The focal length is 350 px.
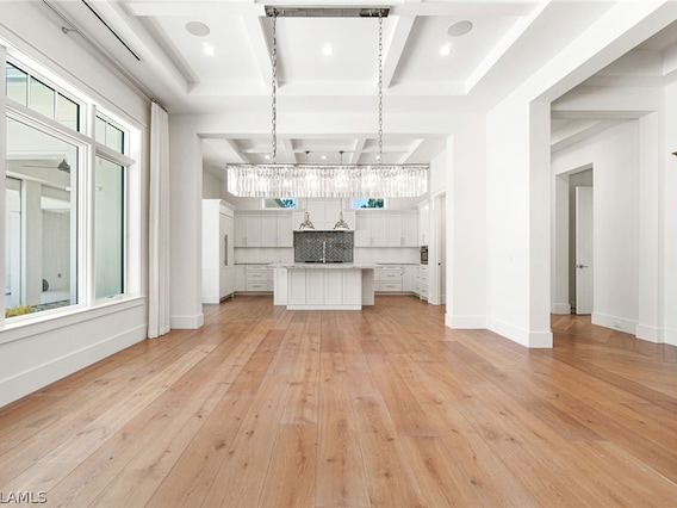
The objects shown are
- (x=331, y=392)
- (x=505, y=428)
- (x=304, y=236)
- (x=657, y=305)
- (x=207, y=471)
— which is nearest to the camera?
(x=207, y=471)

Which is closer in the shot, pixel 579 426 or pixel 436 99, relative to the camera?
pixel 579 426

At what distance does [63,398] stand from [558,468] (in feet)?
10.5

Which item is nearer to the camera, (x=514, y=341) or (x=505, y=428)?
(x=505, y=428)

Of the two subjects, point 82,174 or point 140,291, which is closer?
point 82,174

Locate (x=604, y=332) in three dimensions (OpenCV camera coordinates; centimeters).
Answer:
(372, 109, 486)

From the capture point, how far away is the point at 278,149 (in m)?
7.22

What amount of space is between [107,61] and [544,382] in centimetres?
515

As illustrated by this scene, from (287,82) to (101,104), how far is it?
2.05 m

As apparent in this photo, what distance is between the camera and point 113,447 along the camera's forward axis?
6.27 ft

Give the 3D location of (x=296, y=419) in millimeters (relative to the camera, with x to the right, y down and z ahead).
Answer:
(-267, 1047, 2236)

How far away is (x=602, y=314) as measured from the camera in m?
5.28

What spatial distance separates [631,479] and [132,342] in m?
4.60

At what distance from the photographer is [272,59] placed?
380 centimetres

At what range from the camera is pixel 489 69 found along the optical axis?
3.84 meters

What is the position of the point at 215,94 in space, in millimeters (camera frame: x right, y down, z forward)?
(-1555, -2009, 4464)

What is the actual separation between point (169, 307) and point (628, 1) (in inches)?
233

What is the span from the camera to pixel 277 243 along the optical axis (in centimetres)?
983

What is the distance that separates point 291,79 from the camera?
14.4 ft

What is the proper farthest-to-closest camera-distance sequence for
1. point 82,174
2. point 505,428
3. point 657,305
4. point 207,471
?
point 657,305 > point 82,174 > point 505,428 > point 207,471

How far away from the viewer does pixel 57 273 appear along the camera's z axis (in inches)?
132

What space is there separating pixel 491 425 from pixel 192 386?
2201mm

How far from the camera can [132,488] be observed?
5.14ft
